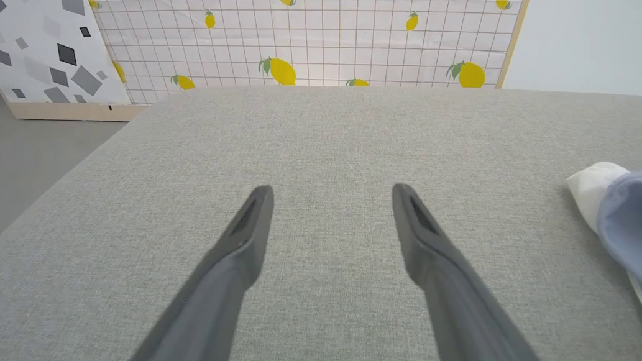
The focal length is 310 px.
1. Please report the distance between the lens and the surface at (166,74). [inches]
39.9 in
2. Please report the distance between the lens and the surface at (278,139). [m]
0.334 m
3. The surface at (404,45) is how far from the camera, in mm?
883 mm
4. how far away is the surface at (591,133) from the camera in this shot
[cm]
32.5 cm
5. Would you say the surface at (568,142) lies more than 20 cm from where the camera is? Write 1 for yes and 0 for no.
1
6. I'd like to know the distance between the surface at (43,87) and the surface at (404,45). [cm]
129.9 cm
